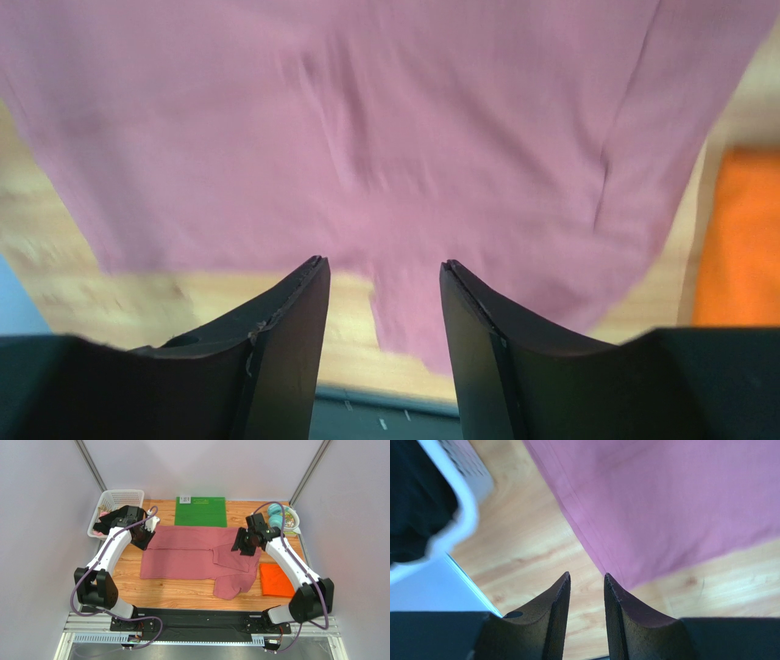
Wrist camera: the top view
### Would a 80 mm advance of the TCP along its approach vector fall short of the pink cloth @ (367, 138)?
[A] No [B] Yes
B

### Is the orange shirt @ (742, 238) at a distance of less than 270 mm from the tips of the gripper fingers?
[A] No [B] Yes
B

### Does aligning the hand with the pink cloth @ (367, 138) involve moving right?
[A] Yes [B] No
B

